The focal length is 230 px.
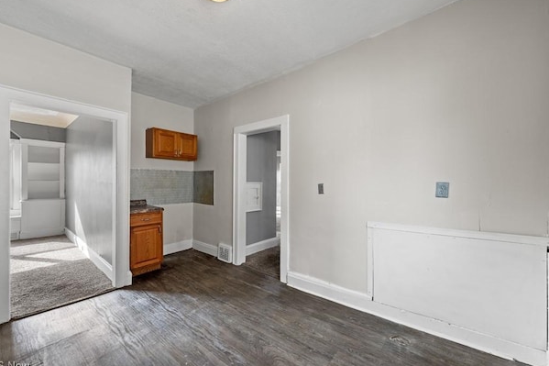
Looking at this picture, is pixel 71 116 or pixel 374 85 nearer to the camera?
pixel 374 85

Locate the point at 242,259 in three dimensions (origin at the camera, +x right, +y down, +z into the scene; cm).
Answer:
(-52, 122, 373)

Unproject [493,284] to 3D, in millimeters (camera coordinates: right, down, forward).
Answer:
(1659, 770, 1778)

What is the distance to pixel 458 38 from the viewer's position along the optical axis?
1.90 meters

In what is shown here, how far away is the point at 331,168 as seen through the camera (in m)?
2.63

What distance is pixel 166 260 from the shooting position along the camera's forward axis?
3829 millimetres

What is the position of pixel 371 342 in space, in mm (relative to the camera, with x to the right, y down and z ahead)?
(795, 1308, 1917)

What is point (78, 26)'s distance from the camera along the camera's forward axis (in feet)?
7.02

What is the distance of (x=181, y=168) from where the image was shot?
14.4 feet

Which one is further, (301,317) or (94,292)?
(94,292)

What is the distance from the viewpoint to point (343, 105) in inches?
100

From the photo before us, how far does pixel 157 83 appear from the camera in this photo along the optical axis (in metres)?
3.40

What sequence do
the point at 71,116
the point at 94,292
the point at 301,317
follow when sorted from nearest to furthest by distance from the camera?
the point at 301,317 → the point at 94,292 → the point at 71,116

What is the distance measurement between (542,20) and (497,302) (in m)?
2.03

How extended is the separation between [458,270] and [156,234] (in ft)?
11.5

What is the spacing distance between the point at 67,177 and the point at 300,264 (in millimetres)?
5935

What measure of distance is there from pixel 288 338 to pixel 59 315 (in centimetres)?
224

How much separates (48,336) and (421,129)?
3671mm

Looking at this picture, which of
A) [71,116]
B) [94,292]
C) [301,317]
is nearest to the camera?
[301,317]

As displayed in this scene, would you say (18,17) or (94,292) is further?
(94,292)

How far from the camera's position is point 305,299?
2632 mm

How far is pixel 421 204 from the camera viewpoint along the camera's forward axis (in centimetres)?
208

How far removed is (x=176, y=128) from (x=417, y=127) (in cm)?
387
